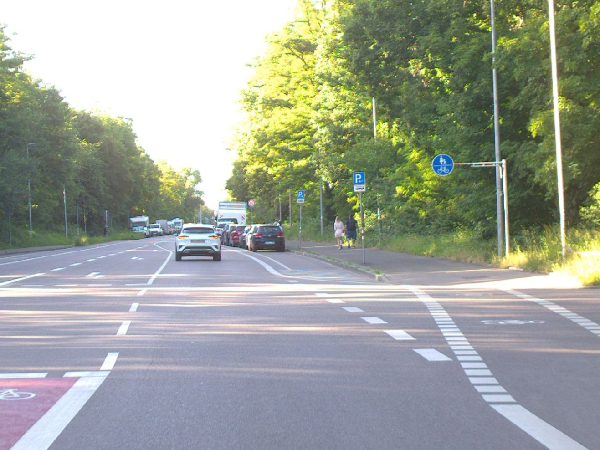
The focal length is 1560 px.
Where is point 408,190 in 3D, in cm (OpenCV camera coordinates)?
(507, -161, 7309)

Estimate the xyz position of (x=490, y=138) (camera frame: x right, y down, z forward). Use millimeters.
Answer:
(6350, -2874, 52241)

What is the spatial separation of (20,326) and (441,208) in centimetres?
4427

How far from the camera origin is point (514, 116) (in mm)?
46753

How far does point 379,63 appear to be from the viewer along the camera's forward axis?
179 feet

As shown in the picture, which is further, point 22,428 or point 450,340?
point 450,340

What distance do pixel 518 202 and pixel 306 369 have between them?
3539 centimetres

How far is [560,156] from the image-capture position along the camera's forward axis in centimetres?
4448

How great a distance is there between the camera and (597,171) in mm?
43812

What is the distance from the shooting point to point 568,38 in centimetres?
3856

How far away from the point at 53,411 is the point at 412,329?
9.09m

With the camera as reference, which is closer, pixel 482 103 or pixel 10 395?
pixel 10 395

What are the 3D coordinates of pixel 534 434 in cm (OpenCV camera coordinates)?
(165, 146, 1099)

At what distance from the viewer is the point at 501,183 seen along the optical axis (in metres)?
53.7

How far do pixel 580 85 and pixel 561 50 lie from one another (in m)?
3.45

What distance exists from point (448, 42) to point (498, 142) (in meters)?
3.56

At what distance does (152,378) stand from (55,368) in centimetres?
155

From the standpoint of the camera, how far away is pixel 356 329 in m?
20.6

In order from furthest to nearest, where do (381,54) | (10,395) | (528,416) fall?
1. (381,54)
2. (10,395)
3. (528,416)

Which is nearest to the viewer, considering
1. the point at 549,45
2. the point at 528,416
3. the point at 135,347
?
the point at 528,416

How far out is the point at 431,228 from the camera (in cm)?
7072

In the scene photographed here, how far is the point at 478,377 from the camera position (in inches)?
580

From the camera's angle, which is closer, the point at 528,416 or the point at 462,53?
the point at 528,416
